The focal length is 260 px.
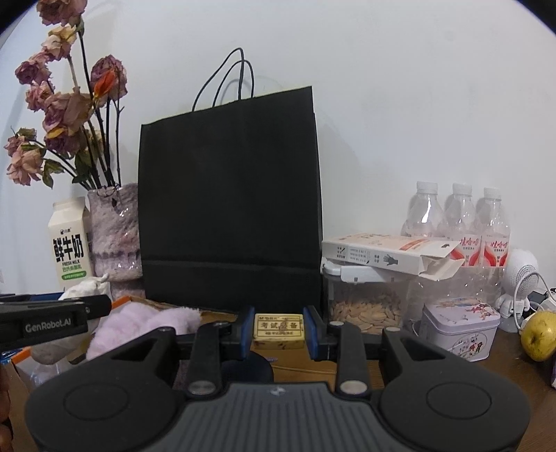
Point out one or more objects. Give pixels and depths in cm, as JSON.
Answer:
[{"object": "black paper bag", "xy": [229, 195], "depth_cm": 28.9}, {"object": "small yellowish eraser", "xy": [278, 330], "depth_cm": 12.0}]

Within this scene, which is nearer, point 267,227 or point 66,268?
point 267,227

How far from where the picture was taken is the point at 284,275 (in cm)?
29.0

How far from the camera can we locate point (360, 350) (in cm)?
7.6

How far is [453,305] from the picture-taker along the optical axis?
29.1 centimetres

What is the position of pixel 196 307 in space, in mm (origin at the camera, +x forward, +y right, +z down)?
(330, -110, 76)

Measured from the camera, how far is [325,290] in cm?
29.9

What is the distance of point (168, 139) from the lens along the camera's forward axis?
0.30m

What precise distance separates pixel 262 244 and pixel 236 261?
0.136 feet

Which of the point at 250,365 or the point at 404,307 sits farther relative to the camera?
the point at 404,307

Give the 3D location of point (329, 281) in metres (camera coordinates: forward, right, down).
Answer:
(0.298, 0.060, 0.036)

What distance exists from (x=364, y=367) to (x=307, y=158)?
0.22m

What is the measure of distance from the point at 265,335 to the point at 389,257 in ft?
0.61

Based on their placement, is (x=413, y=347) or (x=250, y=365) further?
(x=250, y=365)

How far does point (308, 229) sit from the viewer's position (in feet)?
0.88

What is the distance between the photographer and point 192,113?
0.929ft

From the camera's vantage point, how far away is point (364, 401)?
1.98 inches

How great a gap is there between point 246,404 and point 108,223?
378 mm
